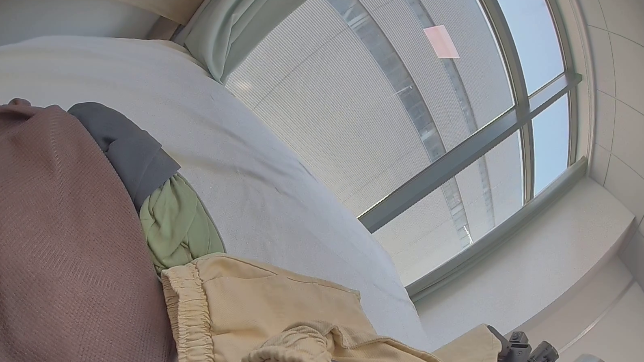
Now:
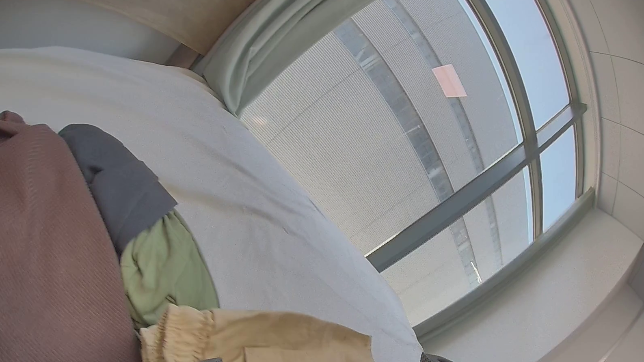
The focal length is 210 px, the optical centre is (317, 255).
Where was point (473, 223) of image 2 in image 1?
[466, 187]
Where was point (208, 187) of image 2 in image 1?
[204, 152]
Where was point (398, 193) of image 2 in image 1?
[388, 154]
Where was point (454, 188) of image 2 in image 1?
[447, 149]
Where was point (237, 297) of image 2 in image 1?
[240, 246]
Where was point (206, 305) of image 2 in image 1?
[215, 250]
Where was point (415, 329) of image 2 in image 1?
[408, 288]
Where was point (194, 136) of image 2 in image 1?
[185, 106]
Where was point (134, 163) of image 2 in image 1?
[140, 133]
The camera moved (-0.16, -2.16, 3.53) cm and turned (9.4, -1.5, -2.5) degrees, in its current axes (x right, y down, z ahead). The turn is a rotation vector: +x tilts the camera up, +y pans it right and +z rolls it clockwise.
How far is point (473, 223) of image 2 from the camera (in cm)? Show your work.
Match in image 1: (466, 187)
Lens distortion: too large to triangulate
Depth ≈ 136.4 cm
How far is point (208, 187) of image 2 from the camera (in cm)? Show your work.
Match in image 1: (204, 152)
Lens distortion: too large to triangulate
Depth ≈ 32.1 cm
